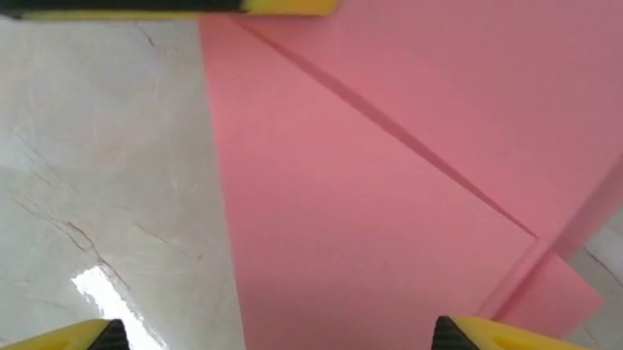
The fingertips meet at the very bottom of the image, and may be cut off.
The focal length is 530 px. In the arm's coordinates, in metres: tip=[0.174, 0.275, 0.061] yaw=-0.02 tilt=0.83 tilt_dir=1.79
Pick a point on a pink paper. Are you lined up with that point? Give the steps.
Pink paper: at (359, 244)
Spot straight below the gripper: (313, 342)
Offset right in the image ≈ 0.013 m
Offset up in the image ≈ 0.021 m
Image right, in the arm's axes = (cos(yaw), sin(yaw)) = (cos(-0.02), sin(-0.02)) = (1.000, -0.020)
Image up, in the arm's axes = (-sin(yaw), cos(yaw)) = (0.020, 1.000)
Move = offset right × image right + offset up × image up = 0.013 × (1.000, -0.020) + 0.021 × (0.020, 1.000) = (0.013, 0.021) m
New position = tip + move = (0.174, 0.275) + (0.013, 0.021) = (0.187, 0.296) m
Length of the move = √(0.013² + 0.021²) = 0.025 m
Lined up (within 0.02 m)? 0.025 ≥ 0.02, so no
